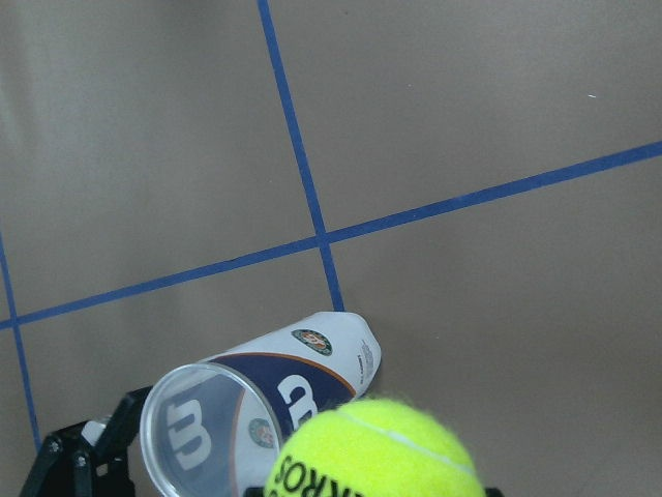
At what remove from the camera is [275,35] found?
44.0cm

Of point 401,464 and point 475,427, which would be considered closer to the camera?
point 401,464

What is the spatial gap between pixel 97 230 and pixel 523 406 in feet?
1.483

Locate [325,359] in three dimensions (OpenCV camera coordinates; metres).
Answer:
(-0.004, 0.071, 0.298)

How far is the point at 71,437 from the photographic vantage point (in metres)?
0.288

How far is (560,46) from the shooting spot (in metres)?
0.361

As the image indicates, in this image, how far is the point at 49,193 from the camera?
540 millimetres

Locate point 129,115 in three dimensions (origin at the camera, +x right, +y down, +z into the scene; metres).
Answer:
(-0.211, -0.137, 0.499)

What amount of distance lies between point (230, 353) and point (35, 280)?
0.408 m

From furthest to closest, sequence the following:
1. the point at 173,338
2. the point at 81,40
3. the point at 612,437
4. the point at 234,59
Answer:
the point at 81,40 → the point at 173,338 → the point at 234,59 → the point at 612,437

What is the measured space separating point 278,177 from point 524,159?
21.2 centimetres

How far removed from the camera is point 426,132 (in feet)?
1.298

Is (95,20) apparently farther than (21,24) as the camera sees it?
No

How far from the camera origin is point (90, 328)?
52.3 cm

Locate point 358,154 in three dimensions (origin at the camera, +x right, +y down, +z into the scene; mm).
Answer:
(24, -80, 416)

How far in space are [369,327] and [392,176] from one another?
0.132m

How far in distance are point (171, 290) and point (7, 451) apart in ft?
1.037

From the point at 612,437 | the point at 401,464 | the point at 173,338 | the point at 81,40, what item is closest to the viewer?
the point at 401,464

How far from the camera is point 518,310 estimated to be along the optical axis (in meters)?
0.374

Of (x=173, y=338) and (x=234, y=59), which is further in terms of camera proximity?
(x=173, y=338)

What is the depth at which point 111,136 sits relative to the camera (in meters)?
0.508

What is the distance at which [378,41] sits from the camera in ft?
1.339
